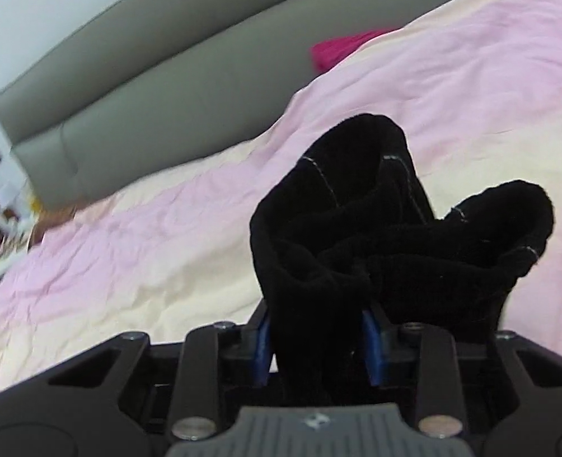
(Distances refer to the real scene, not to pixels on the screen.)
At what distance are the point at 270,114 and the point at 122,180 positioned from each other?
53.4cm

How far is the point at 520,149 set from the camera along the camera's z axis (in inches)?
19.88

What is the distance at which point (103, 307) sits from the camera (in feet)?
2.520

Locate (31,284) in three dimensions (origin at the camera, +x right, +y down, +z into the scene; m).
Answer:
(-0.690, 0.159, 0.999)

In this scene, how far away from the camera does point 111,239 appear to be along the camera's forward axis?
0.939 metres

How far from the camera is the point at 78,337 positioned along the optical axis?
2.424 ft

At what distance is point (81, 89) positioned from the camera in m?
1.203

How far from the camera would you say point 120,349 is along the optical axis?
82 millimetres

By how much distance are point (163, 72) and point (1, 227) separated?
1222mm

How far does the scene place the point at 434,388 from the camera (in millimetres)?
70

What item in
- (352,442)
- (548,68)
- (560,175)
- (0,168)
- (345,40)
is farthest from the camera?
(0,168)

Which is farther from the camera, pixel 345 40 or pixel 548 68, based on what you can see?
pixel 345 40

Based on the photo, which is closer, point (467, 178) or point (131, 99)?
point (467, 178)

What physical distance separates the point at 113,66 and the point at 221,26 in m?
0.372

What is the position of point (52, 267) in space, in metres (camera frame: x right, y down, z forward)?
(-0.615, 0.110, 1.003)

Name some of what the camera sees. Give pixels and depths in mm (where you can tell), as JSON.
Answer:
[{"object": "duvet", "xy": [548, 110], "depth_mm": 513}, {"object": "pants", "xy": [380, 228]}, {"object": "grey padded headboard", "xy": [267, 15], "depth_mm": 1003}]

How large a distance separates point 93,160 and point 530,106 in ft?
4.091

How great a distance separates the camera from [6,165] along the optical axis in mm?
1573
